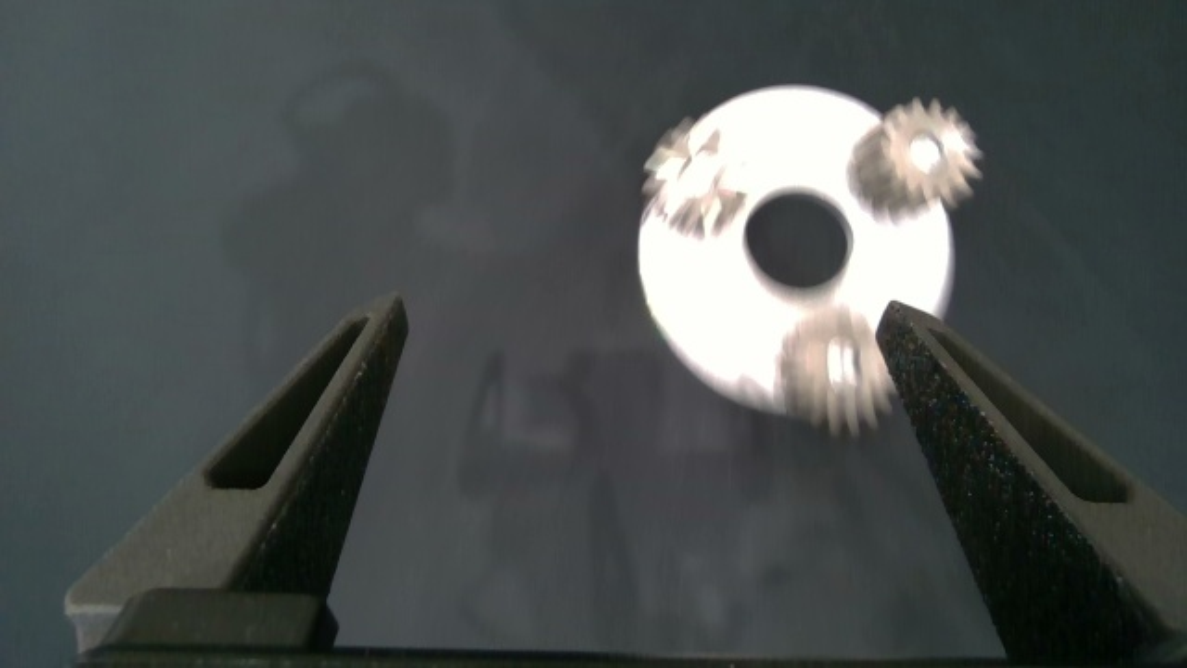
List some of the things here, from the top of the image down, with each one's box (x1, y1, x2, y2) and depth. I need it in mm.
1. white round disc: [638, 87, 953, 414]; 259 mm
2. small metal gear: [851, 98, 981, 213]; 239 mm
3. small metal gear: [644, 119, 744, 238]; 238 mm
4. small metal gear: [779, 306, 894, 436]; 246 mm

